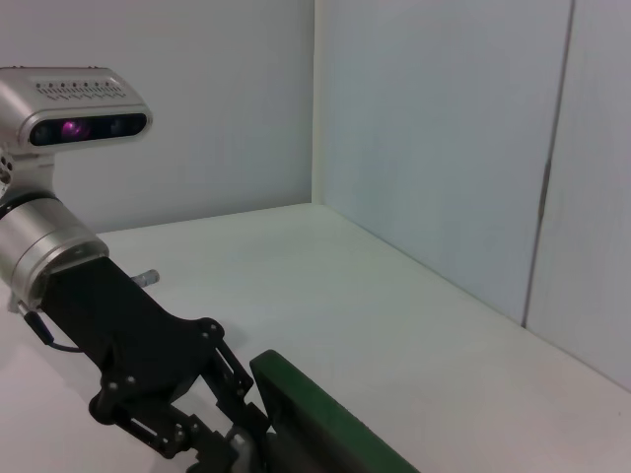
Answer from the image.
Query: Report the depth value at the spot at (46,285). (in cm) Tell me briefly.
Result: Its depth is about 29.8 cm.
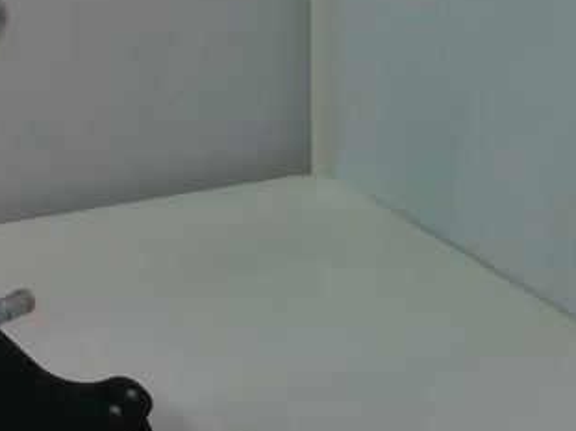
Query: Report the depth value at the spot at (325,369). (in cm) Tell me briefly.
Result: Its depth is about 57.4 cm.
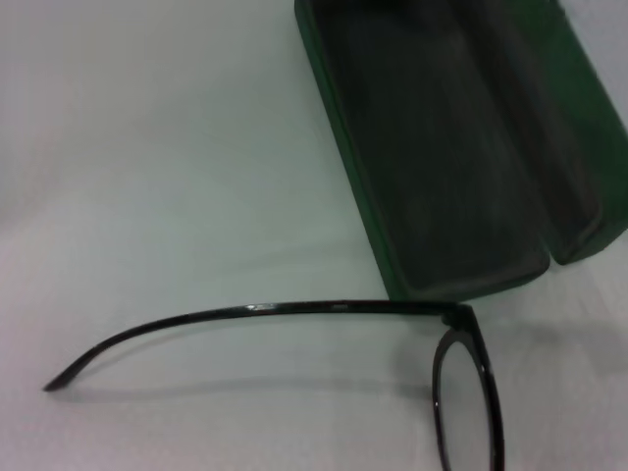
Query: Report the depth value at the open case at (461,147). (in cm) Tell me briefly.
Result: Its depth is about 26.2 cm.
